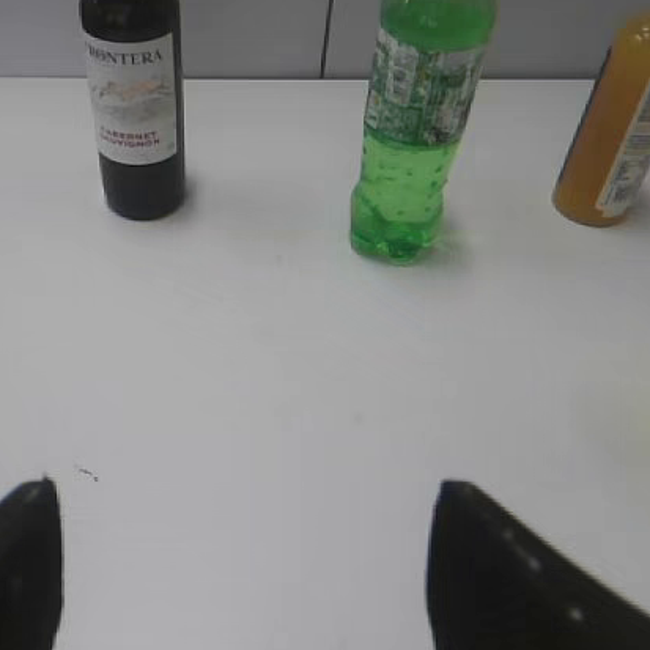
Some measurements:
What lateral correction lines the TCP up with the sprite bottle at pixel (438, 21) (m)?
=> Probably 0.104 metres to the right.
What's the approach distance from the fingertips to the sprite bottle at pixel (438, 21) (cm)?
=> 33.3 centimetres.
